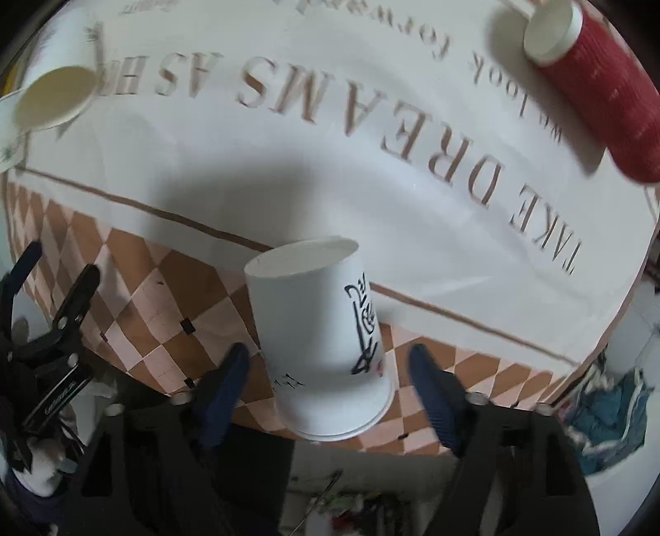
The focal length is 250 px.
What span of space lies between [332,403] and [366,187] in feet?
0.348

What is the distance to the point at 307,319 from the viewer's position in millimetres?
90

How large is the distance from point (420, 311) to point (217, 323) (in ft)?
0.485

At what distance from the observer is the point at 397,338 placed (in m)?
0.175

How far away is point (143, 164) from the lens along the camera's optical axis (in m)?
0.119

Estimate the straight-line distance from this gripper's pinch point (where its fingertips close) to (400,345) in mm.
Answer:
73

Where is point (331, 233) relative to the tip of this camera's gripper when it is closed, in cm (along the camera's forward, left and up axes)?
(1.1, 0.0, 6.3)

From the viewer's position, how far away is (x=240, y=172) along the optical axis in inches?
4.90

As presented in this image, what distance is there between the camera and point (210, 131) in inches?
4.41

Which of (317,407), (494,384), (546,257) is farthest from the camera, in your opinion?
(494,384)

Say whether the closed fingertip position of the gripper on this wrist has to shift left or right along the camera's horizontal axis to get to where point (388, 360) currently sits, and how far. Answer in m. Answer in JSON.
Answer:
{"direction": "right", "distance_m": 0.045}

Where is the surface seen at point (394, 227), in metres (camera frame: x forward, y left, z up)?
(0.136, -0.036, 0.029)

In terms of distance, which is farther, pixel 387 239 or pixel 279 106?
pixel 387 239

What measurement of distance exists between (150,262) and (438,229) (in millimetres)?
198

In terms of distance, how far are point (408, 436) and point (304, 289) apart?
0.269 metres

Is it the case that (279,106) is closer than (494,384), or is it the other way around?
(279,106)

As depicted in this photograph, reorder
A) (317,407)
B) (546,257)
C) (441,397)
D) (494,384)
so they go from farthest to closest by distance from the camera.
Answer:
(494,384)
(546,257)
(317,407)
(441,397)

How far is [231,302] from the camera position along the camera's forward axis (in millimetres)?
167

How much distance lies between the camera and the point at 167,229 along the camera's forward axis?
14.1cm

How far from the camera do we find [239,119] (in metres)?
0.109

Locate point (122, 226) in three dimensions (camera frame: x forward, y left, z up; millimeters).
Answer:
(140, 156, 40)

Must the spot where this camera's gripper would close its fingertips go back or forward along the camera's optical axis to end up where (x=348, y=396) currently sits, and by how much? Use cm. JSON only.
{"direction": "back", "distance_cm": 3.0}

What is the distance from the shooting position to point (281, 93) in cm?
10.2

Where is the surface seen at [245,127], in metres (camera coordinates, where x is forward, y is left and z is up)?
(0.111, 0.045, 0.081)

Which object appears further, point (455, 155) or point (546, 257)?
point (546, 257)

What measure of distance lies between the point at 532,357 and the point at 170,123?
0.358m
